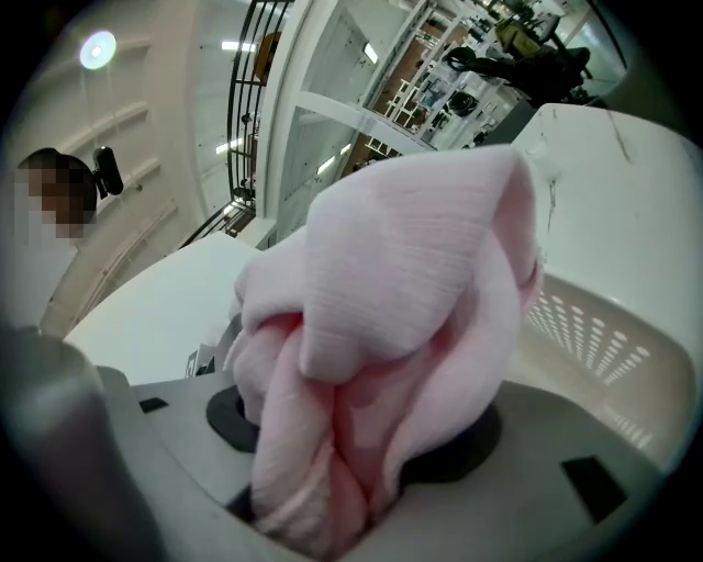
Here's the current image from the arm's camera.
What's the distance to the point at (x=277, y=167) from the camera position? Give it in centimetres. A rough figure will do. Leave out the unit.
255
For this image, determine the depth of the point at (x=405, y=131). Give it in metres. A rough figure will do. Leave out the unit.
1.66
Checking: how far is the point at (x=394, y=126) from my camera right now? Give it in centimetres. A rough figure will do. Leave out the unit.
166
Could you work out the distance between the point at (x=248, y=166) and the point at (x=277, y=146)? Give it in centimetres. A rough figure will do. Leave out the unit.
112
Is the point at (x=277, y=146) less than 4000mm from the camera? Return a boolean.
true
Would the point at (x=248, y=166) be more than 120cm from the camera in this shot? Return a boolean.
true
